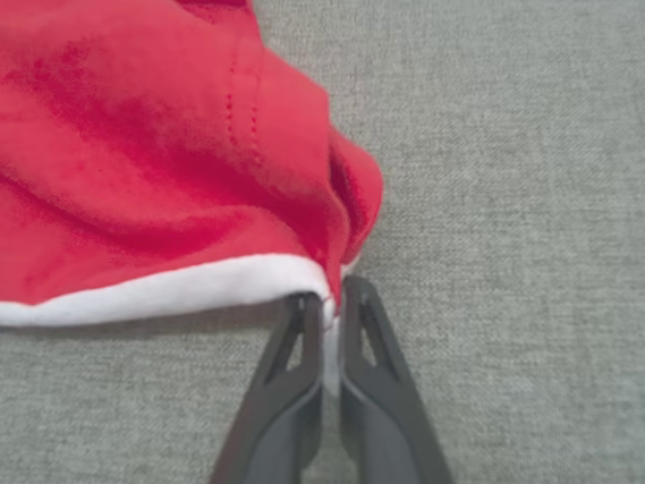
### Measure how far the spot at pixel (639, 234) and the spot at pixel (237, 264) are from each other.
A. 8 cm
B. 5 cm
A

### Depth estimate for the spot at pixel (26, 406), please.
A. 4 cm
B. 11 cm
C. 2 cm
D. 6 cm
B

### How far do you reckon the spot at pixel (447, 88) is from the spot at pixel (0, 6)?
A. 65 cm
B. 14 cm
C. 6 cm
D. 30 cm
B

